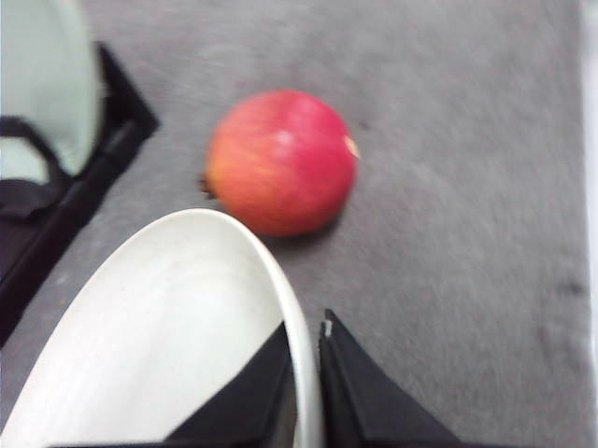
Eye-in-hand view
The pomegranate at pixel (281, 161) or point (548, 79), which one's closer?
the pomegranate at pixel (281, 161)
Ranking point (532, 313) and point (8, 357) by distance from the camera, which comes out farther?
point (8, 357)
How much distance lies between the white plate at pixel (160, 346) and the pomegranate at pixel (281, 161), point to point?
approx. 4.2 inches
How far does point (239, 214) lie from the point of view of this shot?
approx. 8.4 inches
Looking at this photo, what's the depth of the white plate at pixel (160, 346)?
approx. 8.1 inches
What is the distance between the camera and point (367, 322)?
approx. 8.2 inches
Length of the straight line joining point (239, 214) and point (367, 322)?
approx. 3.3 inches
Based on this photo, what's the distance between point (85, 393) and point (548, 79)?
approx. 12.8 inches
